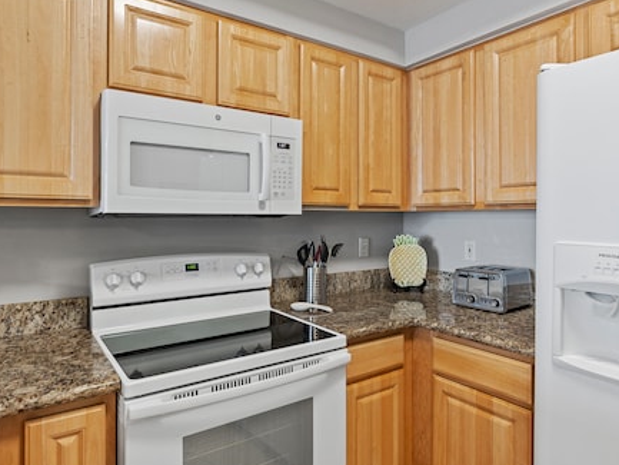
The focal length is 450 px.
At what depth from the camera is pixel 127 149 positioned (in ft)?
4.85

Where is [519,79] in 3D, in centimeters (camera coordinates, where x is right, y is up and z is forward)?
(88, 65, 186)

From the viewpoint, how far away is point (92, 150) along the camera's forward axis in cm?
149

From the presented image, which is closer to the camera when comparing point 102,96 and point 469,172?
point 102,96

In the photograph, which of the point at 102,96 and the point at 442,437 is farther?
the point at 442,437

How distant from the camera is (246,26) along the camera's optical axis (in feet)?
5.88

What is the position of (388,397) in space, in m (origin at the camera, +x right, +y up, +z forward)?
(0.32, -0.66, 1.83)

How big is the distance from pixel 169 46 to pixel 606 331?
1665 mm

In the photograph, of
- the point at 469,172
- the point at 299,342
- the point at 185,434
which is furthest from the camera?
the point at 469,172

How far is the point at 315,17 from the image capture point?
6.73 ft

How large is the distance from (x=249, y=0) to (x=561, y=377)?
1784 millimetres

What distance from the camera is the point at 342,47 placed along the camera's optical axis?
2145 mm

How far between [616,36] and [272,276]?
1705 millimetres

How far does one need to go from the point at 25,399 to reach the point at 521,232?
2080 mm

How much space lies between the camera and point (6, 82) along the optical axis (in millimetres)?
1351

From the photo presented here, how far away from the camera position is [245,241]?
216cm

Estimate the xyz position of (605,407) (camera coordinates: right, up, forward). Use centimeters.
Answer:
(77, -45, 118)

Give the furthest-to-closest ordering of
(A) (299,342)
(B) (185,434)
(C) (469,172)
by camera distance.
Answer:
(C) (469,172) → (A) (299,342) → (B) (185,434)

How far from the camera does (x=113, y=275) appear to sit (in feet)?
5.48

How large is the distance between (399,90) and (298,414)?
1.67 m

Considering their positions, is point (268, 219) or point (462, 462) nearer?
point (462, 462)

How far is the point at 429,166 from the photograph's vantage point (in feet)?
7.43

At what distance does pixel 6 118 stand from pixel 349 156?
4.46 ft
